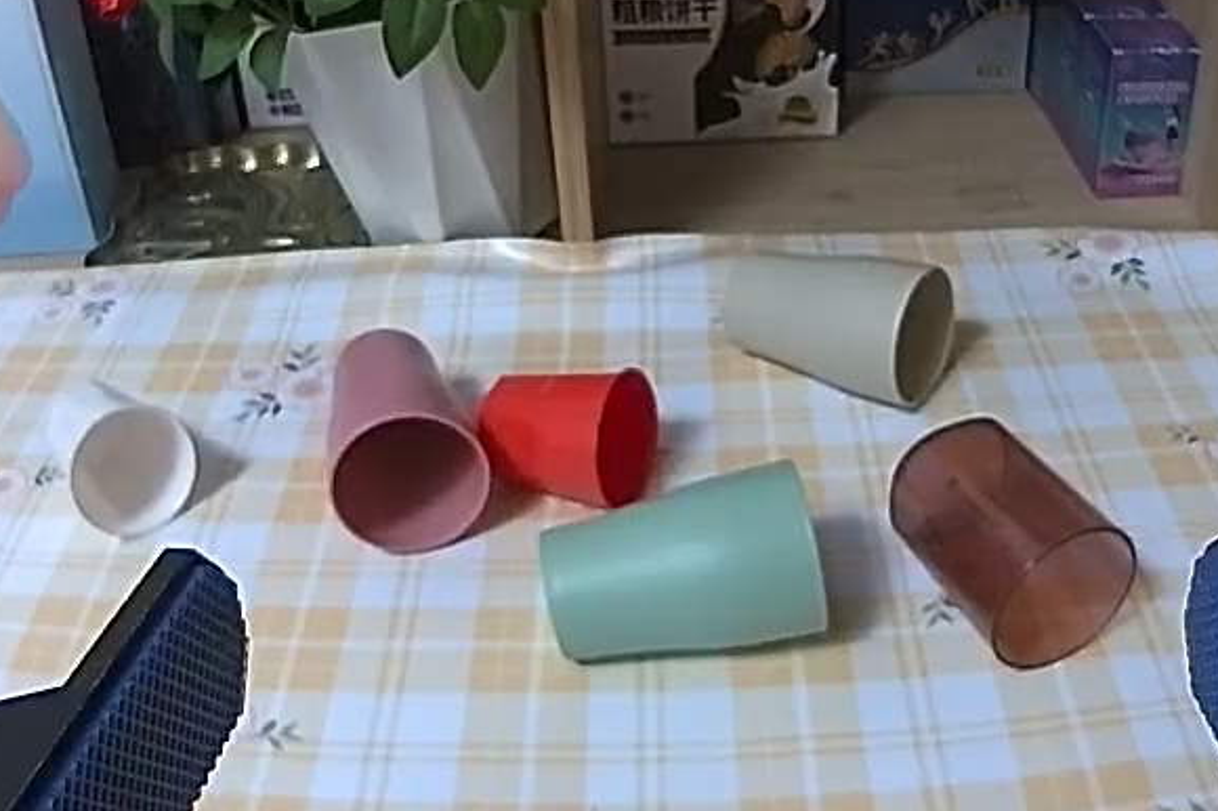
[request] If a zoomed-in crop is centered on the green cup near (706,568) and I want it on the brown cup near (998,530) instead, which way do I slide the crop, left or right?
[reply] right
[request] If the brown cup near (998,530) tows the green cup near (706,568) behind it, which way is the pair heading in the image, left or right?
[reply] right
